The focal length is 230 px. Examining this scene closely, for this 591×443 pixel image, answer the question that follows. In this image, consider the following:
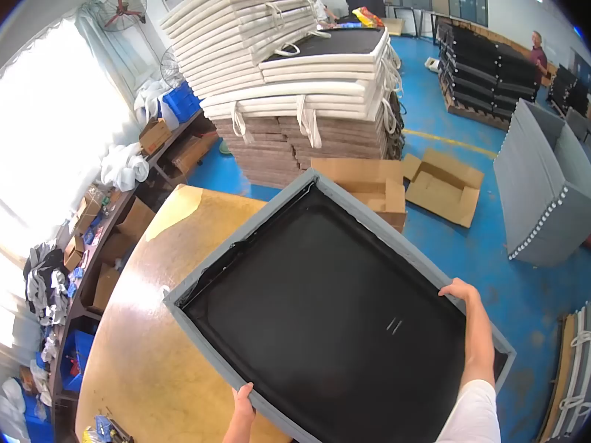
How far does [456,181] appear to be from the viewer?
1525mm

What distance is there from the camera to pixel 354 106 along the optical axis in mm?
947

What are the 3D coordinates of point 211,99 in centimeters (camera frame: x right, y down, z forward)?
(-52.3, -77.9, 123.0)

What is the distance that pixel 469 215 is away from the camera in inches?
52.60

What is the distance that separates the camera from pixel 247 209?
0.906 meters

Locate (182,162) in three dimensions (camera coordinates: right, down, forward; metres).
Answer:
(-1.320, -0.711, 2.381)

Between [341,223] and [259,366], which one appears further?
[341,223]

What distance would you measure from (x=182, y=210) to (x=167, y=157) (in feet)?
6.984

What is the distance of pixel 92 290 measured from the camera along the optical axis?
144.0 centimetres

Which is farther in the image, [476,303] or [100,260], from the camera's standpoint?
[100,260]

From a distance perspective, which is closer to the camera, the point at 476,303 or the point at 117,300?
the point at 476,303

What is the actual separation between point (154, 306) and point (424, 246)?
5.461ft

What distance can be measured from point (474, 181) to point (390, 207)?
106.5 cm

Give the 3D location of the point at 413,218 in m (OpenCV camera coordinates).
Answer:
(0.911, -0.030, 1.594)

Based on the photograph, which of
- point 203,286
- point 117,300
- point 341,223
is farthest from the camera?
point 117,300

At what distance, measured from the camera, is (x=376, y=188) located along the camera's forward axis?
1.278 m

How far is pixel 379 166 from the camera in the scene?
1.238 m

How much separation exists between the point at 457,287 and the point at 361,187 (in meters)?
0.895

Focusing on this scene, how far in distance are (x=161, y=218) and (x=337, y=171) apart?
1.028 m

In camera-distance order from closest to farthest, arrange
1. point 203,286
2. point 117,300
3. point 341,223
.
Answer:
point 203,286 → point 341,223 → point 117,300

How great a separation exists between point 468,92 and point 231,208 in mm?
2659

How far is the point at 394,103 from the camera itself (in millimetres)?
1469

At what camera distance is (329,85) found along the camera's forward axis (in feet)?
2.945
